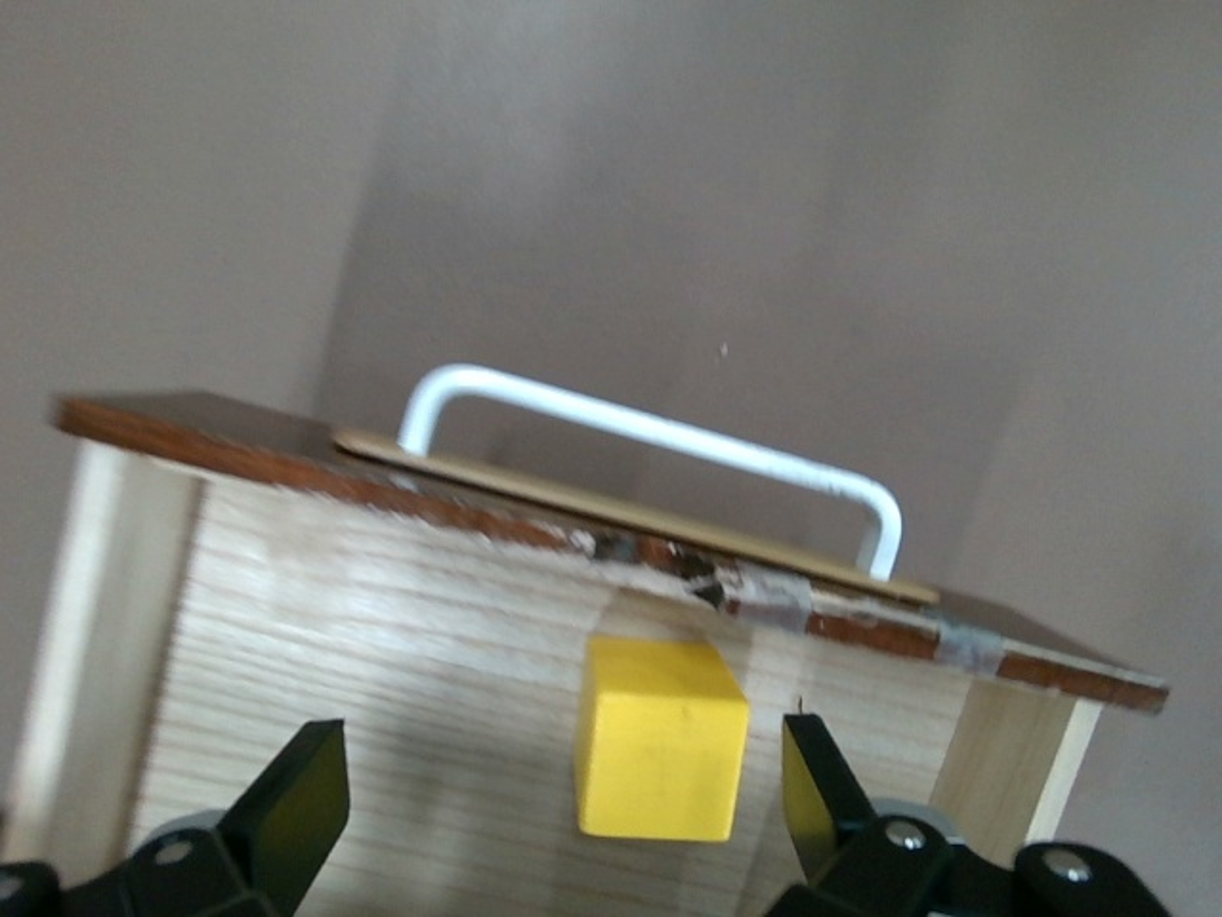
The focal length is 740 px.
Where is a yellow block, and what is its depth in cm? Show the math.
Position in the image: (663, 705)
Opposite edges: (655, 837), (667, 642)
Size in the image = √((667 − 655)² + (837 − 642)²) = 195 px
Actual size ≈ 6.3 cm
Depth = focal length × actual size ÷ size in the image = 740 × 6.3 ÷ 195 = 23.9 cm
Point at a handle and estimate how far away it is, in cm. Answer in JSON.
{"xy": [455, 381], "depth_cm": 22.3}
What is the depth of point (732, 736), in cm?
21.9
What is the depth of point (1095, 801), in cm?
44.3
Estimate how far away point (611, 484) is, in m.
0.381
